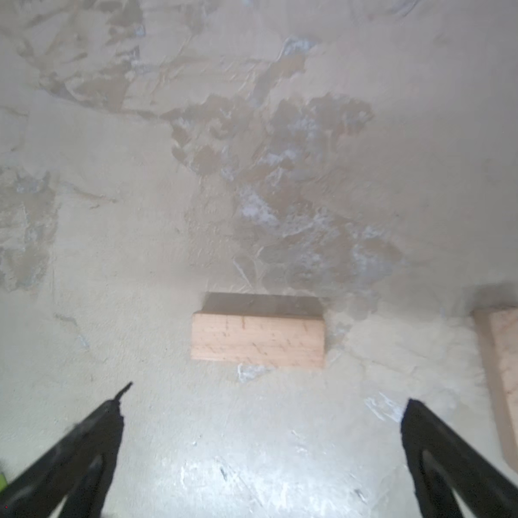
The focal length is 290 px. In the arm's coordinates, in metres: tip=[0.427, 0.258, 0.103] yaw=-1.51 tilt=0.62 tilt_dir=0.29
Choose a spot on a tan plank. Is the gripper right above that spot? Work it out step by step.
Tan plank: pixel (257, 340)
Where the gripper would land: (279, 372)
Offset right in the image ≈ -0.011 m
Offset up in the image ≈ 0.016 m
Image right, in the arm's axes = (cos(yaw), sin(yaw)) = (cos(-1.51), sin(-1.51)) = (0.061, -0.998)
Image up, in the arm's axes = (-sin(yaw), cos(yaw)) = (0.998, 0.061)
Move = offset right × image right + offset up × image up = -0.011 × (0.061, -0.998) + 0.016 × (0.998, 0.061) = (0.015, 0.012) m
New position = tip + move = (0.427, 0.258) + (0.015, 0.012) = (0.442, 0.270) m
Distance to move = √(0.015² + 0.012²) = 0.019 m
Lined up (within 0.02 m)? 0.019 < 0.02, so yes
